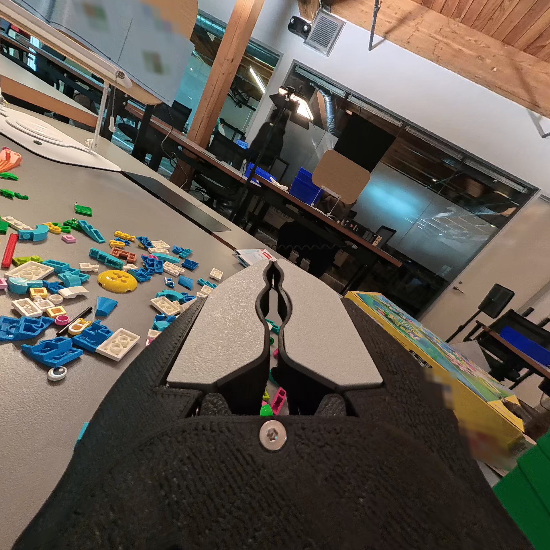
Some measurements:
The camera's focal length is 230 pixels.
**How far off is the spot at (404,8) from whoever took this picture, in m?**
2.82m

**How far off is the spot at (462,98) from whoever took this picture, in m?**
2.92m

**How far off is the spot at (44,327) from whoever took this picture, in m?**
0.15m

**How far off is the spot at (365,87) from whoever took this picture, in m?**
3.19m

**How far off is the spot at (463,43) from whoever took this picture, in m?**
2.75m

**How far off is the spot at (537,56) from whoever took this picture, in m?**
2.58m

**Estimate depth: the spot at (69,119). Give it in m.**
0.62m

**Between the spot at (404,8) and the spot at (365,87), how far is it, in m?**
0.84m

